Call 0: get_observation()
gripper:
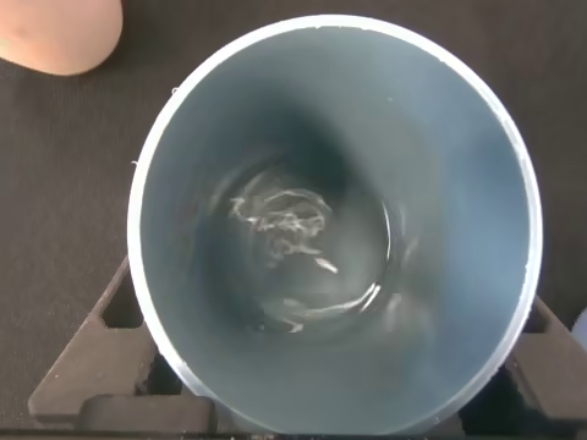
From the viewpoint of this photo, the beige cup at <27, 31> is fourteen centimetres away.
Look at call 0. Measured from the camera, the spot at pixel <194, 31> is nineteen centimetres away.
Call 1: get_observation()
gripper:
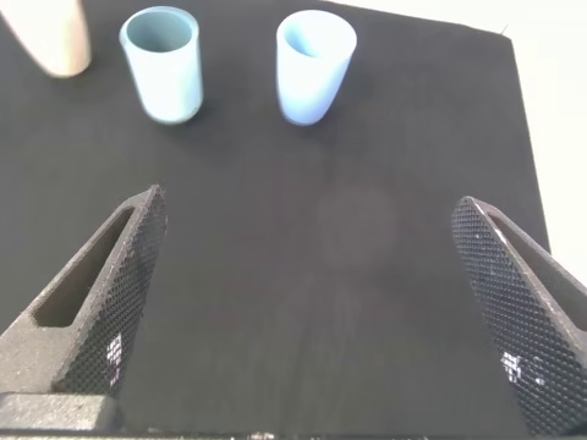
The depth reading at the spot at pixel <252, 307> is thirty-seven centimetres.
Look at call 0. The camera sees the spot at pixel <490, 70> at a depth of nineteen centimetres.
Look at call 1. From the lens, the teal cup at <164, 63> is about thirty-seven centimetres away.
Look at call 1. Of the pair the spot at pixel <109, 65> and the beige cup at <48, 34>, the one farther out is the spot at pixel <109, 65>.
